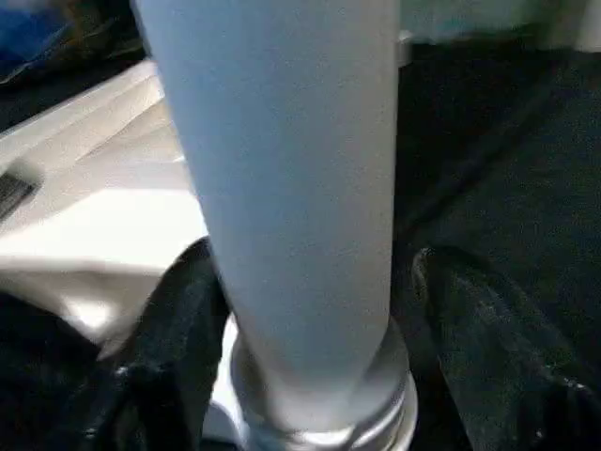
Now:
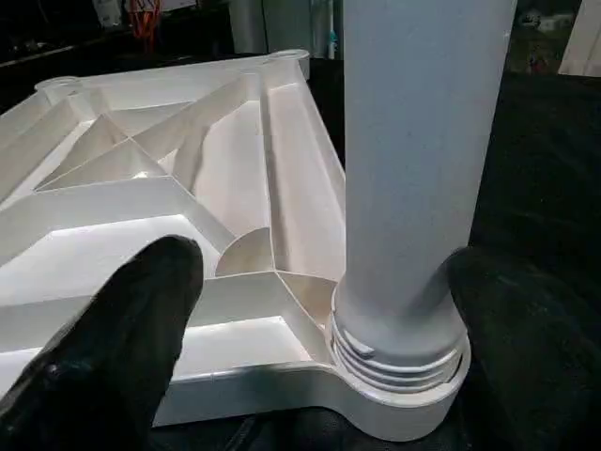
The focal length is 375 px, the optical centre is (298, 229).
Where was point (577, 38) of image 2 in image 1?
out of view
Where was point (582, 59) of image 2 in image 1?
out of view
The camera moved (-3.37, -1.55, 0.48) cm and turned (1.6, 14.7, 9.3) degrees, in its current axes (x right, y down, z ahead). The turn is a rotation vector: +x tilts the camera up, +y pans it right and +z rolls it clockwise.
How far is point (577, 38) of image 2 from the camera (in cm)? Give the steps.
Match in image 1: out of view, so can't triangulate
Depth by eye ≈ 101.7 cm
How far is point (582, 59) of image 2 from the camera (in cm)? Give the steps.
Match in image 1: out of view, so can't triangulate
Depth by eye ≈ 102.6 cm
